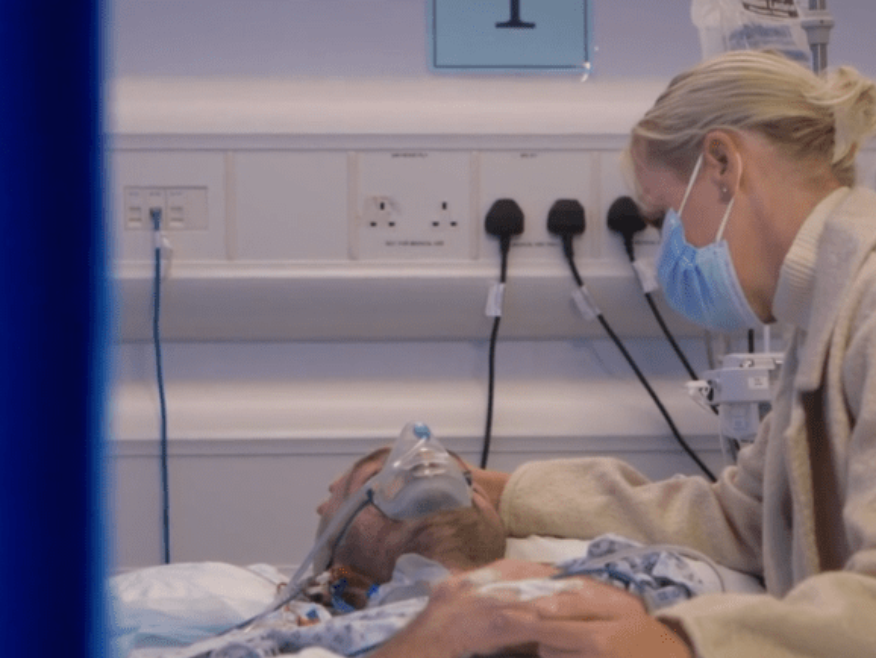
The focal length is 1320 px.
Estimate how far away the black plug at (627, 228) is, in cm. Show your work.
Edges: (623, 195), (634, 260)
Physical size ≈ 14.1 cm
Size in pixels = √((634 − 623)² + (260 − 195)²) = 66 px
Distance = focal length × physical size ÷ size in pixels = 1320 × 14.1 ÷ 66 = 282.0 cm
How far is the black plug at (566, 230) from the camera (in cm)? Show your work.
Edges: (566, 198), (566, 256)
Physical size ≈ 12.4 cm
Size in pixels = 256 − 198 = 58 px
Distance = focal length × physical size ÷ size in pixels = 1320 × 12.4 ÷ 58 = 282.2 cm
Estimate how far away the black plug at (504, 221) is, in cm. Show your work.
Edges: (486, 234), (518, 203)
Physical size ≈ 9.4 cm
Size in pixels = √((518 − 486)² + (234 − 203)²) = 45 px
Distance = focal length × physical size ÷ size in pixels = 1320 × 9.4 ÷ 45 = 275.7 cm
